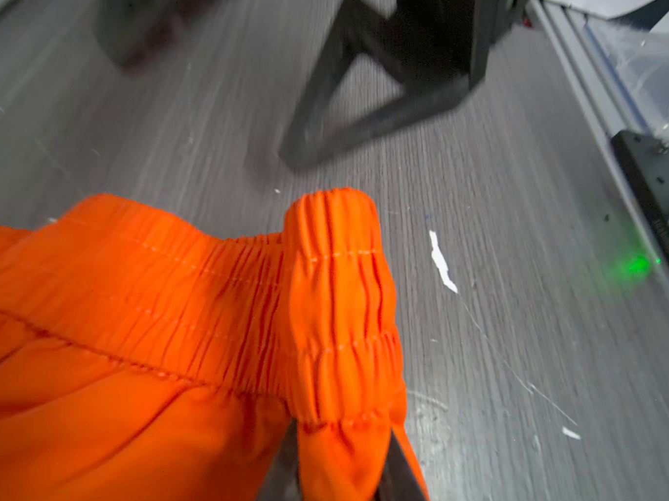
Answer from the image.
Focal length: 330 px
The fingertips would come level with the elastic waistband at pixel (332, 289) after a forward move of 0.006 m.
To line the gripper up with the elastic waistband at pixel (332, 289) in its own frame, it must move 0.043 m up.
